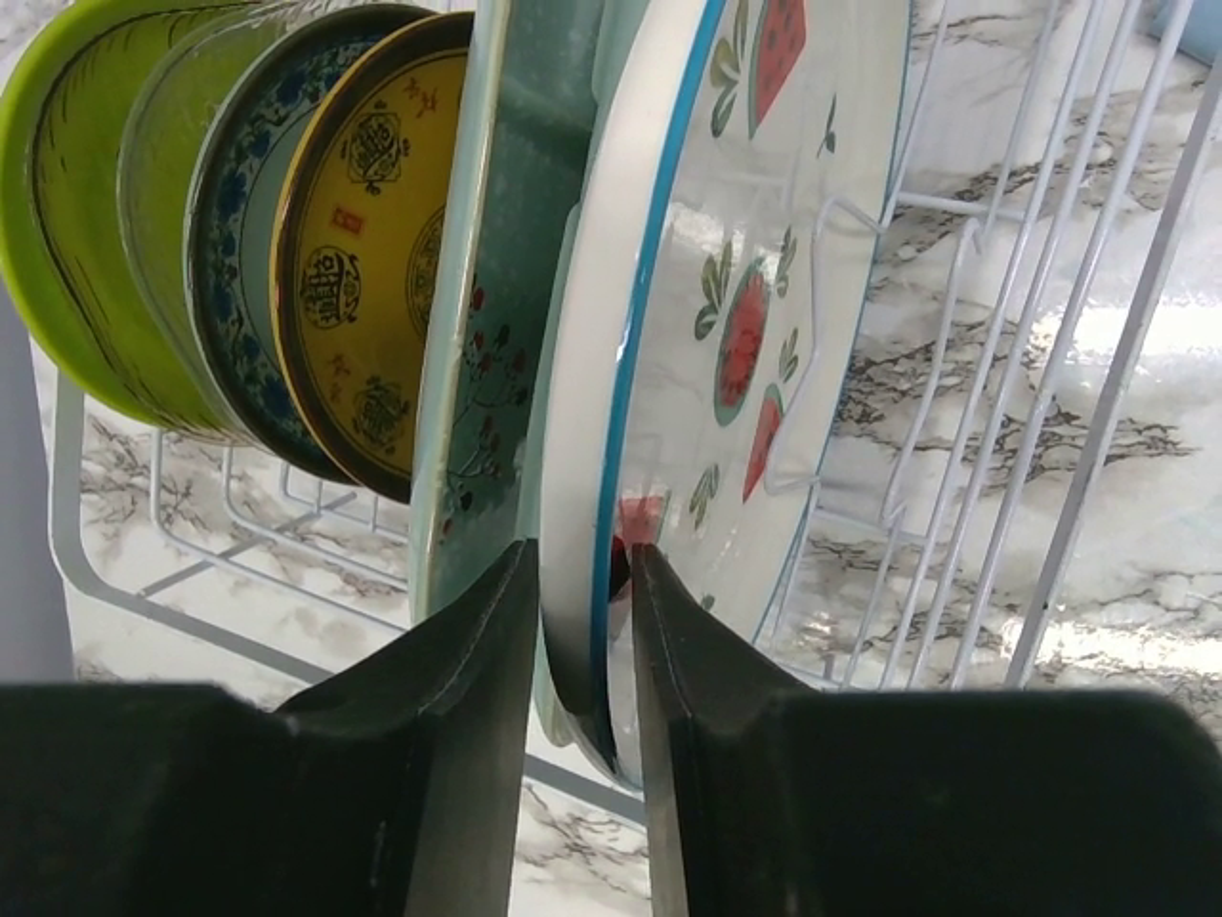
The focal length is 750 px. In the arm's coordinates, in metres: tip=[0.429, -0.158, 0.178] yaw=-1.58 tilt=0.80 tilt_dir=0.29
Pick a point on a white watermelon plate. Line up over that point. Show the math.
White watermelon plate: pixel (764, 287)
Where the gripper would land: (583, 561)
Offset right in the image ≈ 0.030 m
Offset up in the image ≈ 0.057 m
Image right, in the arm's axes = (cos(yaw), sin(yaw)) = (cos(-1.58), sin(-1.58)) = (-0.009, -1.000)
Image up, in the arm's axes = (-sin(yaw), cos(yaw)) = (1.000, -0.009)
Move = offset right × image right + offset up × image up = 0.030 × (-0.009, -1.000) + 0.057 × (1.000, -0.009) = (0.057, -0.031) m
Target = tip + move = (0.429, -0.158) + (0.057, -0.031) = (0.486, -0.189) m
Distance to move = √(0.057² + (-0.031)²) = 0.065 m
Lined up before the move (within 0.02 m)? 0.065 ≥ 0.02, so no
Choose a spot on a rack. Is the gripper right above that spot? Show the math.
Rack: pixel (1100, 421)
Where the gripper would land: (583, 561)
Offset right in the image ≈ 0.134 m
Offset up in the image ≈ 0.021 m
Image right, in the arm's axes = (cos(yaw), sin(yaw)) = (cos(-1.58), sin(-1.58)) = (-0.009, -1.000)
Image up, in the arm's axes = (-sin(yaw), cos(yaw)) = (1.000, -0.009)
Move = offset right × image right + offset up × image up = 0.134 × (-0.009, -1.000) + 0.021 × (1.000, -0.009) = (0.020, -0.134) m
Target = tip + move = (0.429, -0.158) + (0.020, -0.134) = (0.449, -0.292) m
Distance to move = √(0.020² + (-0.134)²) = 0.135 m
Lined up (within 0.02 m)? 0.135 ≥ 0.02, so no
